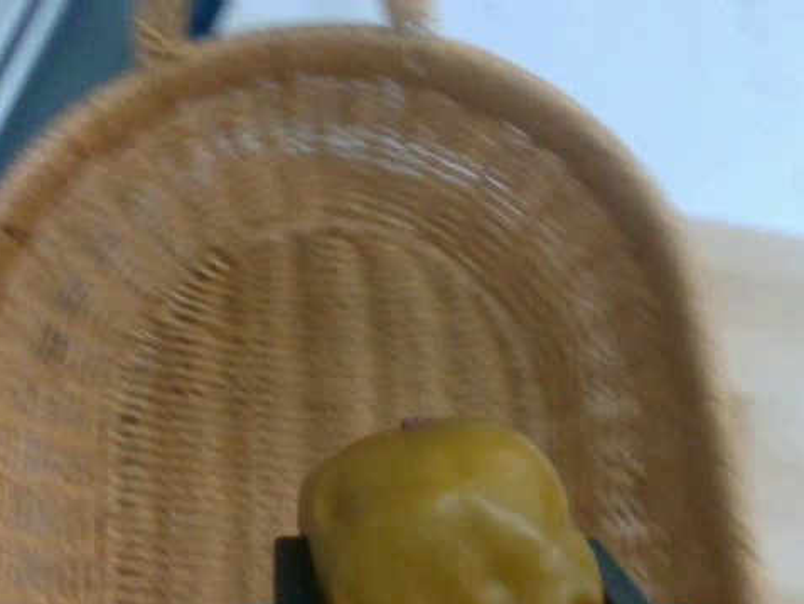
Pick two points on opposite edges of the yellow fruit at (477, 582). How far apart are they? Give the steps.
Actual size ≈ 4.2 cm
Edges: (317, 582), (602, 582)
Size in the image = 602 - 317 = 285 px
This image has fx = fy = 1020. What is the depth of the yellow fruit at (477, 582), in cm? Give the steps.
Distance from the camera = focal length × actual size / size in the image = 1020 × 4.2 / 285 = 15.0 cm
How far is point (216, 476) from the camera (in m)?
0.407
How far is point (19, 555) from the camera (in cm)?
37.6
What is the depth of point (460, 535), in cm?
15.0
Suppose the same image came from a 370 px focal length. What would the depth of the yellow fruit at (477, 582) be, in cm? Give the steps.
Distance from the camera = focal length × actual size / size in the image = 370 × 4.2 / 285 = 5.5 cm
